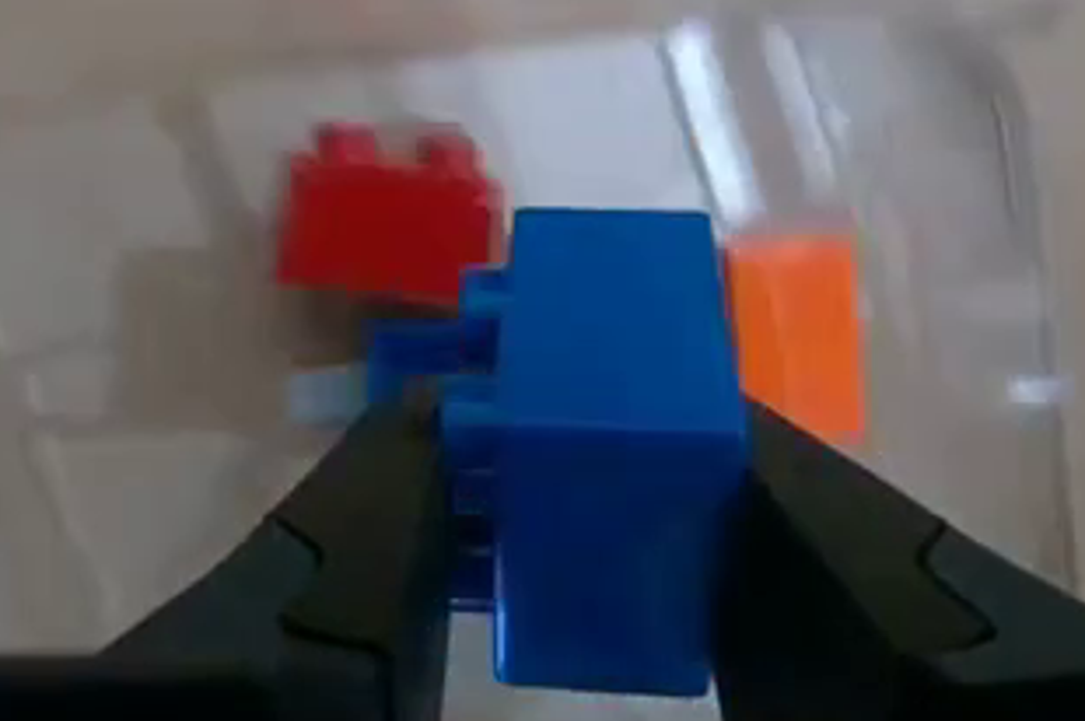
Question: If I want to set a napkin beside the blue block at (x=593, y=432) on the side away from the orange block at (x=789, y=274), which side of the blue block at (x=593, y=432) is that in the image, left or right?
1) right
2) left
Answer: 2)

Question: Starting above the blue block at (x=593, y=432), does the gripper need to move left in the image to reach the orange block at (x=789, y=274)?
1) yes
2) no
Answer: 2)

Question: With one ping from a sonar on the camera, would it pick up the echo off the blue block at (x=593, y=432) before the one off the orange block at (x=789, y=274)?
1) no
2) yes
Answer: 2)

